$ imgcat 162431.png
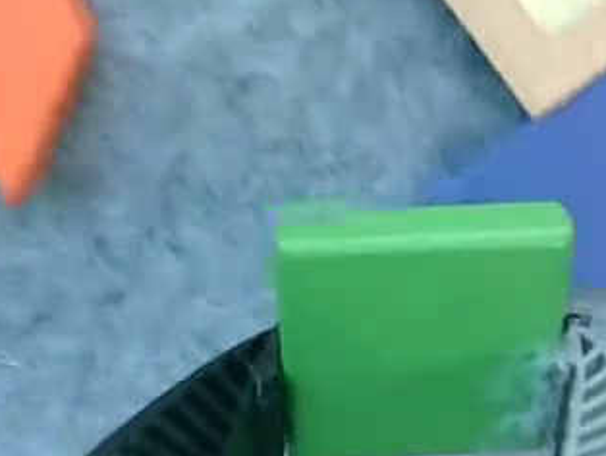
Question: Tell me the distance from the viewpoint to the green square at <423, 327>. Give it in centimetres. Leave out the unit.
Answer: 11.6

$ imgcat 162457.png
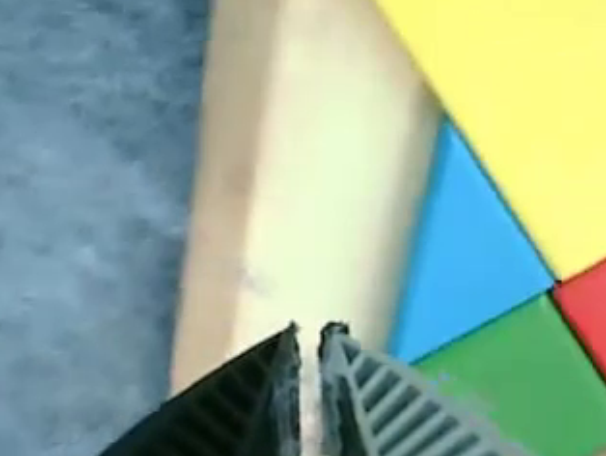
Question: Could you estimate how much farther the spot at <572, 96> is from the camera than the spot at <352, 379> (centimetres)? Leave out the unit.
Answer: 2.7

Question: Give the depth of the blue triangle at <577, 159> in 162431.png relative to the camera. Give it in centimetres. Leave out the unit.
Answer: 15.2

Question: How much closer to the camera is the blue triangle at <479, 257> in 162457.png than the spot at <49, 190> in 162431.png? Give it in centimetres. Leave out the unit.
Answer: 2.5

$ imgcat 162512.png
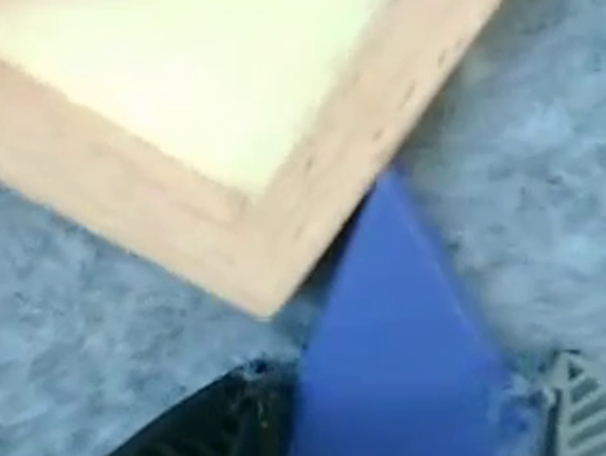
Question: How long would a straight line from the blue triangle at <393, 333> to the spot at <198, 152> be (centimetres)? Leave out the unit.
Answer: 3.4

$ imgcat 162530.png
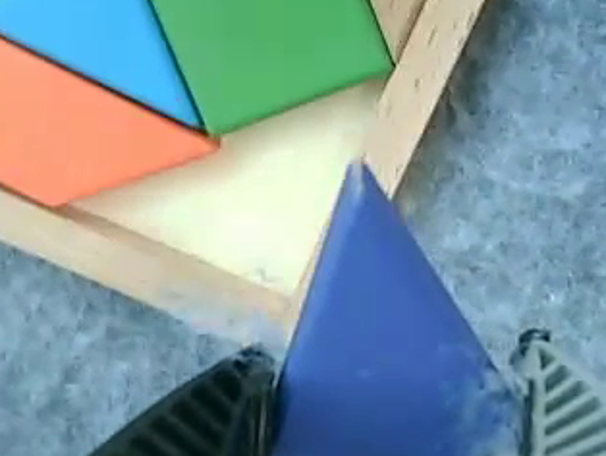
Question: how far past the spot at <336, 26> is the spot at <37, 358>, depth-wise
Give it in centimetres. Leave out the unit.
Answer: 4.0

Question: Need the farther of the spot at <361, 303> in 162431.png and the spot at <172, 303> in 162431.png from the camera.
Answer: spot at <172, 303> in 162431.png

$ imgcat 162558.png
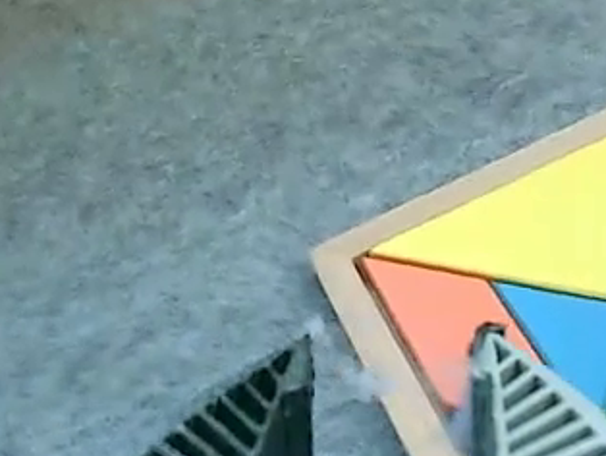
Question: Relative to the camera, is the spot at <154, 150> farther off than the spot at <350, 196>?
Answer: yes

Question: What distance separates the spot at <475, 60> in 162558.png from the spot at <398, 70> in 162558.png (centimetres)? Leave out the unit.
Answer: 2.7

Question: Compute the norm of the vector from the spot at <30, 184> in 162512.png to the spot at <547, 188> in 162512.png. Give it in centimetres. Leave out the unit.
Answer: 6.2

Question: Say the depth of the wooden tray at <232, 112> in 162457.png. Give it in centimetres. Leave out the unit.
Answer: 14.7

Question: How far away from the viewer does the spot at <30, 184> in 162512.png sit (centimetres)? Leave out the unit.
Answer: 10.4

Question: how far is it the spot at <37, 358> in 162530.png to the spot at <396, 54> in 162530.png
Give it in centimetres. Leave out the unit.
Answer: 10.2

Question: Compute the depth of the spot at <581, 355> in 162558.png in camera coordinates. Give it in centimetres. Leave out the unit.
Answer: 20.0

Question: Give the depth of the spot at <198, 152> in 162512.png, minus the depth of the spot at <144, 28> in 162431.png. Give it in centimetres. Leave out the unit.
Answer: -5.8

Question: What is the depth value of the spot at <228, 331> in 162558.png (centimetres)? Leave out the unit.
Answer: 24.5

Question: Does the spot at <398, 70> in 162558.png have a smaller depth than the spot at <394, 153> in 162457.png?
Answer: no

